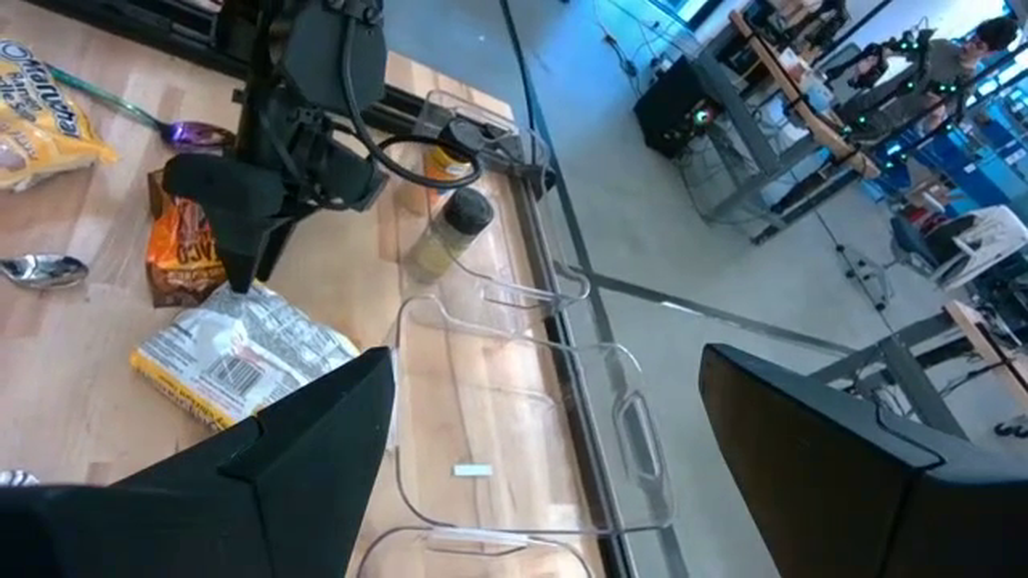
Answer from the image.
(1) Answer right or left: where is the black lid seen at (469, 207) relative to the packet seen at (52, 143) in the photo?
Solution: Right.
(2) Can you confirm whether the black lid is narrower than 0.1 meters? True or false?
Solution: True.
